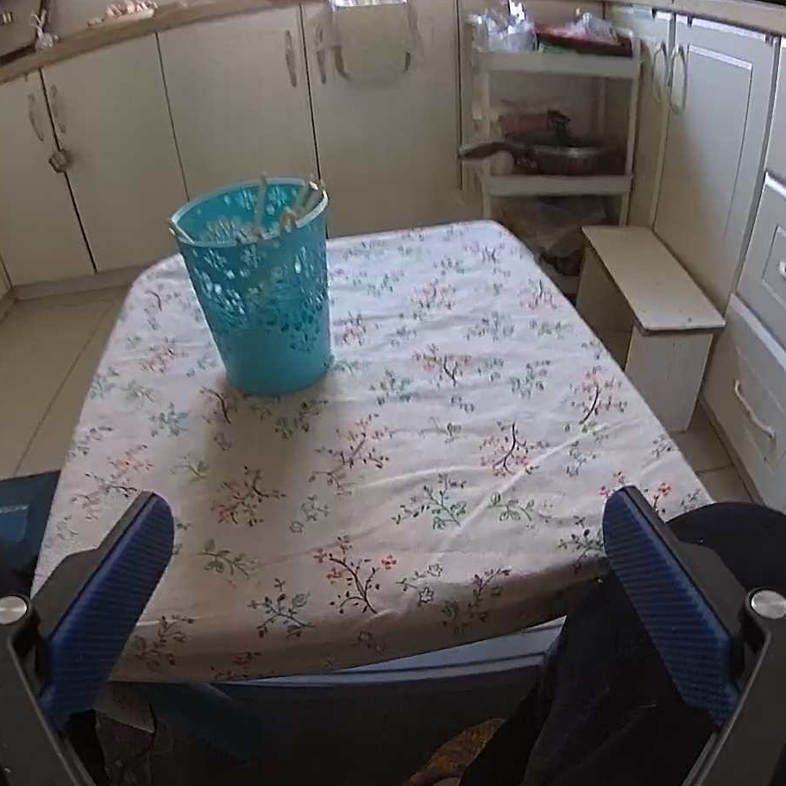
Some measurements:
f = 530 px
**is the teal perforated holder @ [260, 290] thinner than 0.3 m across
1: Yes 2: No**
1

**Can you estimate how long the teal perforated holder @ [260, 290] is?
1: 0.767 m 2: 0.394 m 3: 0.202 m**
3

**From the camera, how far is the teal perforated holder @ [260, 290]?
1: 0.161 m 2: 0.253 m 3: 0.396 m 4: 0.103 m**
3

**Say which is nearer to the lens: the low white stool @ [655, 305] or the floral cloth @ [389, 444].
1: the floral cloth 2: the low white stool**
1

